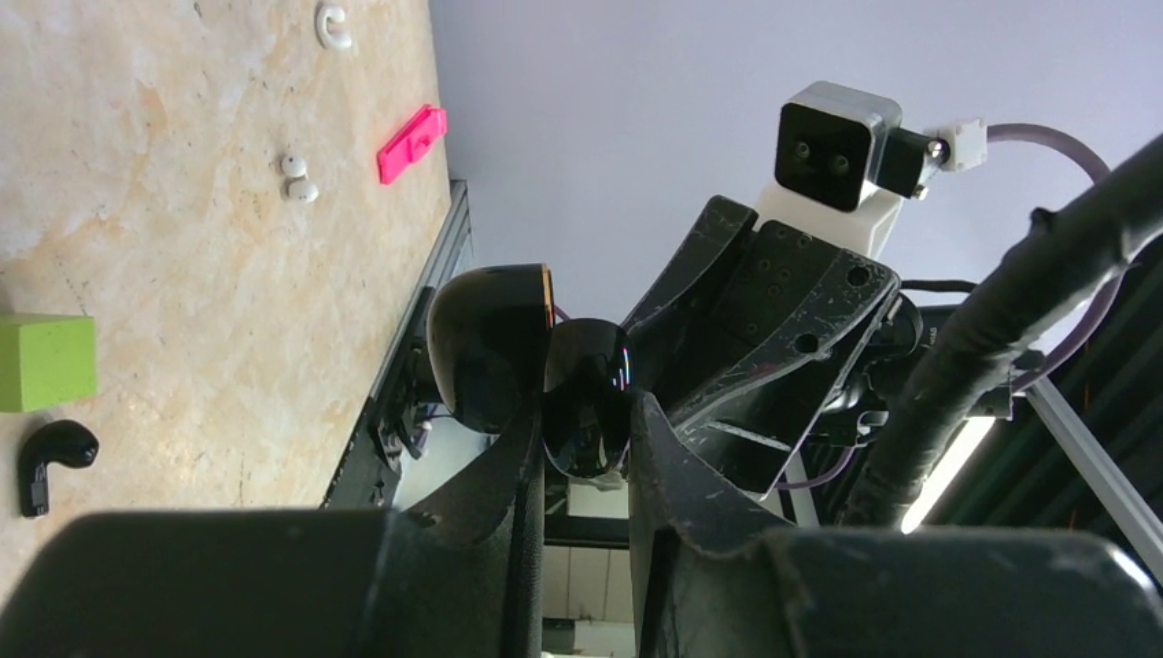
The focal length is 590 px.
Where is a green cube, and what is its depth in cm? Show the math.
Position in the image: (45, 342)
Endpoints: (48, 315), (48, 406)
Size in the image = 406 - 315 = 91 px
True size ~ 2.6 cm
Depth = focal length * true size / size in the image = 590 * 2.6 / 91 = 16.9 cm
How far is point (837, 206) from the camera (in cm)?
25.1
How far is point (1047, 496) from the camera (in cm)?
226.1
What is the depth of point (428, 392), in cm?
57.8
